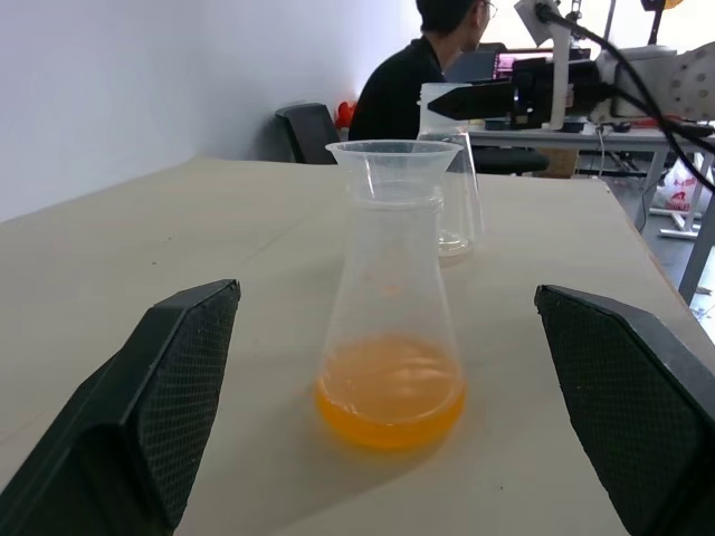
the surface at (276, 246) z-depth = 0.501 meters.
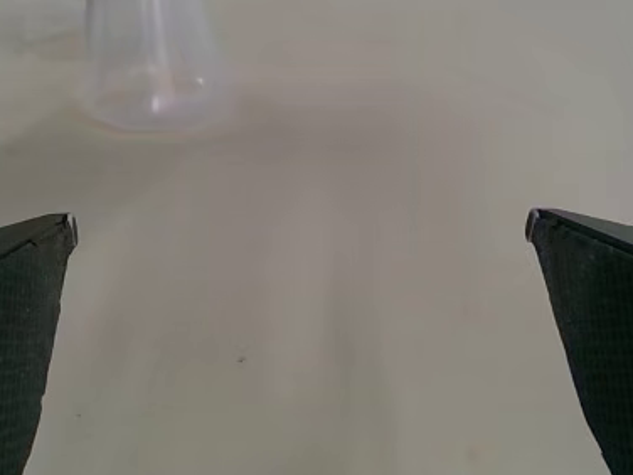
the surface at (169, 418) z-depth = 0.204 meters.
